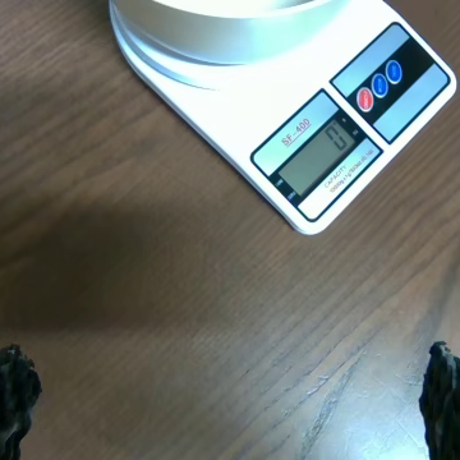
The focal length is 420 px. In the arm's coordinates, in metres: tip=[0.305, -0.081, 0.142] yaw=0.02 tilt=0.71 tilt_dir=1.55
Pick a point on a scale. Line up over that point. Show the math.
Scale: pixel (304, 82)
Going straight down, the gripper lands at: (221, 353)
Error right in the picture ~ 0.048 m
Error up in the picture ~ 0.162 m
Picture right, in the arm's axes = (cos(yaw), sin(yaw)) = (cos(0.02), sin(0.02)) = (1.000, 0.020)
Picture up, in the arm's axes = (-sin(yaw), cos(yaw)) = (-0.020, 1.000)
Move = error right * picture right + error up * picture up = 0.048 * (1.000, 0.020) + 0.162 * (-0.020, 1.000) = (0.045, 0.163) m
New position = tip + move = (0.305, -0.081) + (0.045, 0.163) = (0.350, 0.082) m
Length of the move = sqrt(0.045**2 + 0.163**2) = 0.169 m
Lined up before the move (within 0.02 m)? 0.169 >= 0.02, so no
